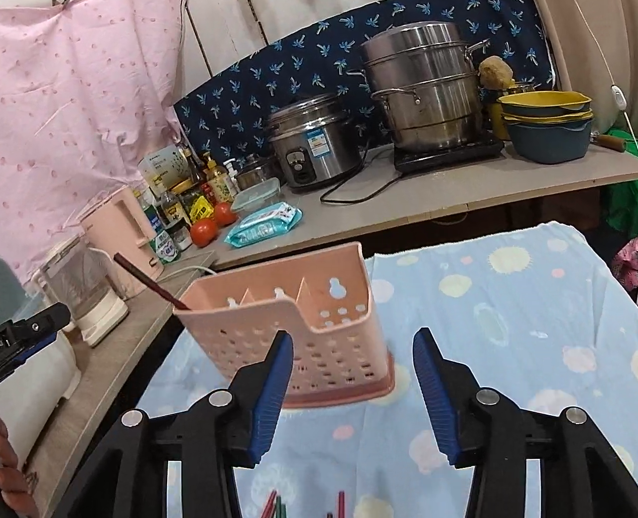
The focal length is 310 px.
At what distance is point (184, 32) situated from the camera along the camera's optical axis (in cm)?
100.6

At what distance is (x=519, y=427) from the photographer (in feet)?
0.18

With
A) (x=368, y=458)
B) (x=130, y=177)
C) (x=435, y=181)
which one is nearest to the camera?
(x=368, y=458)

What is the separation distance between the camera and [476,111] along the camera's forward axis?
631 mm

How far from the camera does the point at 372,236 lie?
0.60 m

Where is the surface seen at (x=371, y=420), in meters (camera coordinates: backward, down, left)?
(-0.262, 0.153, -0.046)

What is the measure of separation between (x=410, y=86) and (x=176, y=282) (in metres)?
0.67

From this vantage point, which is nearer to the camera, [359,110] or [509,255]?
[509,255]

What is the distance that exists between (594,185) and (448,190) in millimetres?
314

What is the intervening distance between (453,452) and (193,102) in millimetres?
1361

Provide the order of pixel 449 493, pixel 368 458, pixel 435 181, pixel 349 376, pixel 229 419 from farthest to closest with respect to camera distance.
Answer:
1. pixel 435 181
2. pixel 349 376
3. pixel 368 458
4. pixel 449 493
5. pixel 229 419

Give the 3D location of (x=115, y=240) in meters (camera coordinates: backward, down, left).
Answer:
(-0.629, -0.044, 0.489)

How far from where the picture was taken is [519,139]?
21.67 inches

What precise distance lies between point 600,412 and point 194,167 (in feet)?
4.12

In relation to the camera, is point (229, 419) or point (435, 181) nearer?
point (229, 419)

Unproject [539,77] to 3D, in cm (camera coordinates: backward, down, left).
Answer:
(-65.7, -57.1, -66.0)

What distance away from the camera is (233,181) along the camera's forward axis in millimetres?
1093

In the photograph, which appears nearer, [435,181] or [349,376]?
[349,376]

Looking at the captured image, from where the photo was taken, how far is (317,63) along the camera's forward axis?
92.1 centimetres

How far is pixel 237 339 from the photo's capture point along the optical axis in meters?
0.27

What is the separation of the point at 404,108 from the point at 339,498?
727 mm

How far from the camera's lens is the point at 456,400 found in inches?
2.85

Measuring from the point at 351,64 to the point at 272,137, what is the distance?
0.39 m
